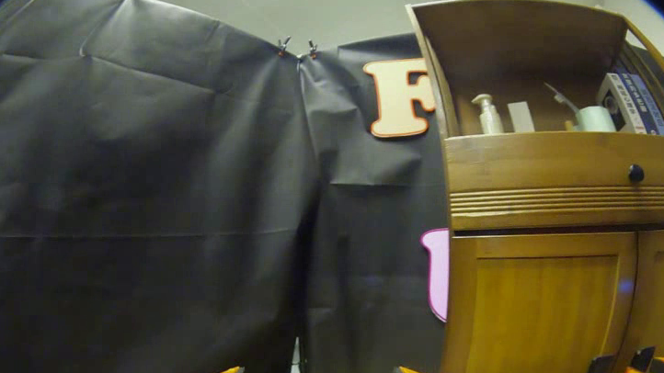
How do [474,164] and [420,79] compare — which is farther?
[420,79]

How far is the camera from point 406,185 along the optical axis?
773mm

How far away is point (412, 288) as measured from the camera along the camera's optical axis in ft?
2.268

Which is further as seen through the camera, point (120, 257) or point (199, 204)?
point (199, 204)

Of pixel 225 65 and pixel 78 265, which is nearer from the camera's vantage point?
pixel 78 265

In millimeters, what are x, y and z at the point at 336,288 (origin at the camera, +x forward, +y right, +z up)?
(701, 12, -293)

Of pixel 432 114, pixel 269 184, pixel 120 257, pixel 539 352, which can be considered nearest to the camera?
pixel 539 352

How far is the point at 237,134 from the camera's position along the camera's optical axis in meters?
0.642

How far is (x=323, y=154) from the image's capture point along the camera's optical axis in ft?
2.734

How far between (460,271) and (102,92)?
641mm

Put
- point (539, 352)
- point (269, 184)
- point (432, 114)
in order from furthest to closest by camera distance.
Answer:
point (432, 114) > point (269, 184) > point (539, 352)

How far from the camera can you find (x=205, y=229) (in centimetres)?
49.4

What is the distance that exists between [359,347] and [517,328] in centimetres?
53.0

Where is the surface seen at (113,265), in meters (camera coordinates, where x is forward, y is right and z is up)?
(0.340, -0.331, -0.118)

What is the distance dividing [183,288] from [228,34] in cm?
73.8

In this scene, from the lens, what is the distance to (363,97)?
95.1cm

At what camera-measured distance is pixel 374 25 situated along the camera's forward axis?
1.089 meters

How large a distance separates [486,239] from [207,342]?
0.486 meters

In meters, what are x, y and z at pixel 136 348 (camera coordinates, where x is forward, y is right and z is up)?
(0.315, -0.308, -0.270)

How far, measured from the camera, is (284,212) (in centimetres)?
64.3

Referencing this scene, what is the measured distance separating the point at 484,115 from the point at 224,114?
57.2cm

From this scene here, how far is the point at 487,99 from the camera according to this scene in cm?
58.3

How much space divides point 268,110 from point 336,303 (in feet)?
1.993
